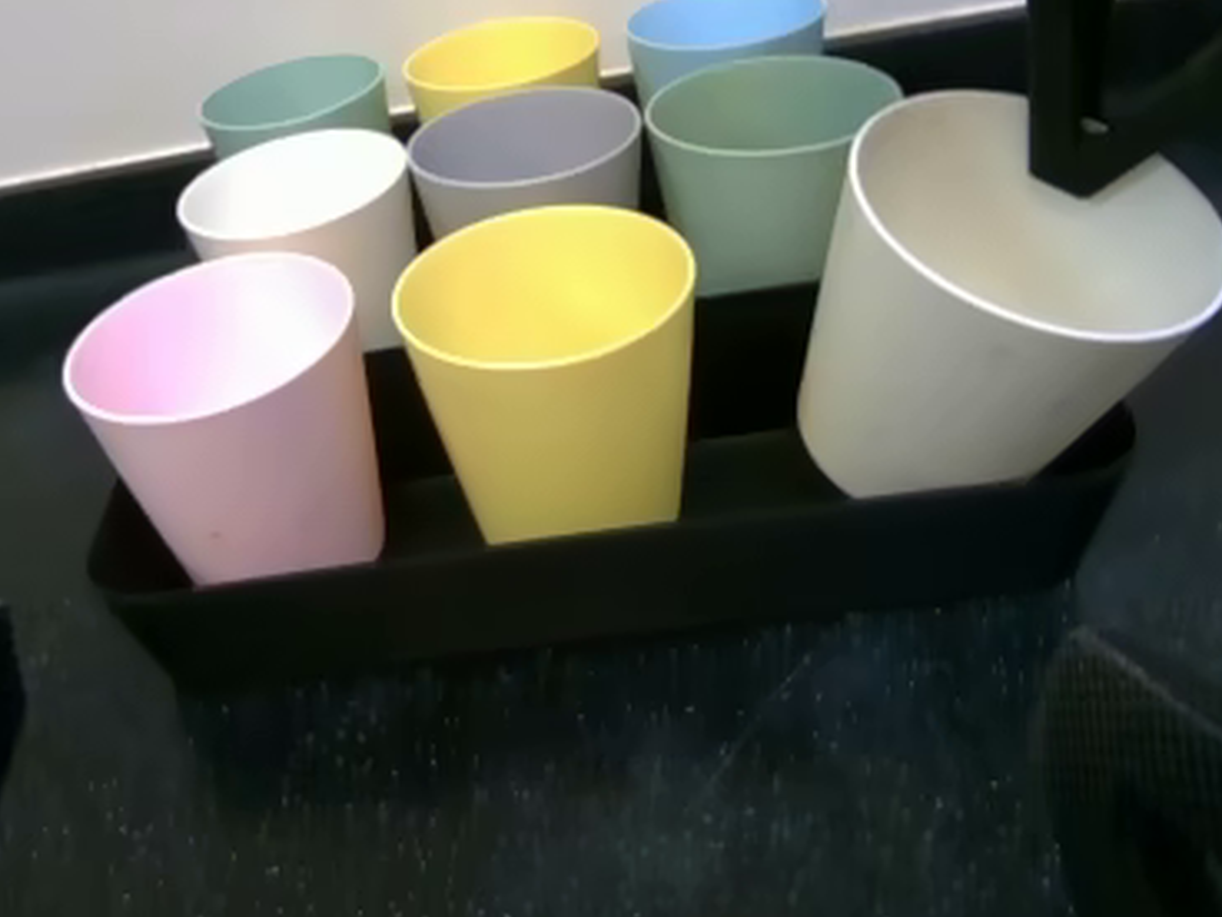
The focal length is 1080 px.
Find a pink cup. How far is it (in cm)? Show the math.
Pixel: (263, 443)
Edges: (96, 438), (365, 398)
Size in the image = √((365 - 96)² + (438 - 398)²) = 272 px
Real size ≈ 6.6 cm
Distance = focal length · real size / size in the image = 1080 · 6.6 / 272 = 26.2 cm
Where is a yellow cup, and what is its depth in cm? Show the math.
Pixel: (542, 304)
Edges: (533, 212), (575, 528)
Size in the image = √((575 - 533)² + (528 - 212)²) = 319 px
Real size ≈ 8.5 cm
Distance = focal length · real size / size in the image = 1080 · 8.5 / 319 = 28.8 cm
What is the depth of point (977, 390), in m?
0.227
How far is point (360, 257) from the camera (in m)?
0.330
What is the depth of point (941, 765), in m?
0.234
